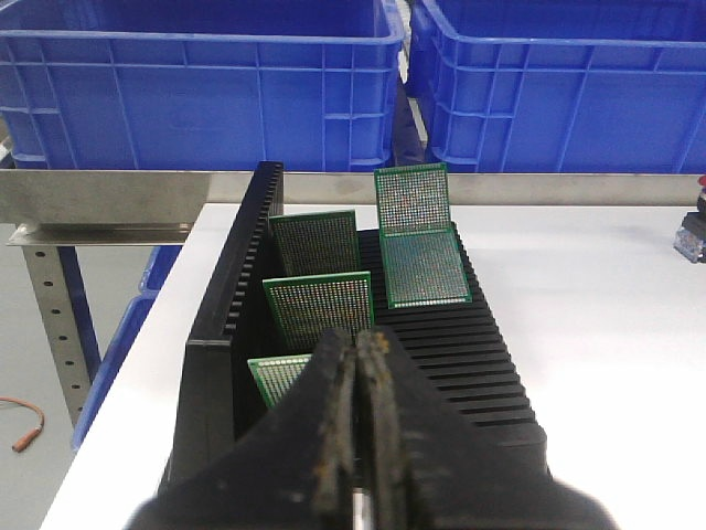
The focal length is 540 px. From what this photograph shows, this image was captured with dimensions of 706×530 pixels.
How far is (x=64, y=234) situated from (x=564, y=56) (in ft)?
1.881

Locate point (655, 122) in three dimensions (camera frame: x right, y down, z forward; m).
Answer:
(0.326, -0.128, 0.589)

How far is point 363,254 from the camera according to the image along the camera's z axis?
45.0cm

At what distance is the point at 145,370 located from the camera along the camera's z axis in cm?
36.5

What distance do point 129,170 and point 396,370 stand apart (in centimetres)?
55.3

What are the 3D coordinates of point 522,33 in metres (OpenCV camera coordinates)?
(0.256, -0.313, 0.827)

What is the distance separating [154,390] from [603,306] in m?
0.347

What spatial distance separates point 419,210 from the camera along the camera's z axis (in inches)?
17.41

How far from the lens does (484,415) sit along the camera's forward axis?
0.951 feet

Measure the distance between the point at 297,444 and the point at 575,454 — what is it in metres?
0.289

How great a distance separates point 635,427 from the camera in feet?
1.080

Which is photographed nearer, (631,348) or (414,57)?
(631,348)

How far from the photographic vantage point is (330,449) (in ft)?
0.240

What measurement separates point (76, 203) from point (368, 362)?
584 mm

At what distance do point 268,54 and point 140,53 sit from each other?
120mm

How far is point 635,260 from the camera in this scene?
51.2cm

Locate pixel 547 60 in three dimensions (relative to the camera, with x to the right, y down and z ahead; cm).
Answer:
(19.2, -17.9, 54.1)

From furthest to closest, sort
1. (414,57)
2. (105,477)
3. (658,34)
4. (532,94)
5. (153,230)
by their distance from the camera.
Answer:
(658,34)
(414,57)
(153,230)
(532,94)
(105,477)

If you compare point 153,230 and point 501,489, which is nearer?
point 501,489

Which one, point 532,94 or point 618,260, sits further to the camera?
point 532,94

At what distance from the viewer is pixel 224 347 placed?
244mm

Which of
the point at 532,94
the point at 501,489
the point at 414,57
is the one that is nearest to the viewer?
the point at 501,489

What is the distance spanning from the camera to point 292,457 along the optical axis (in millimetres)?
69
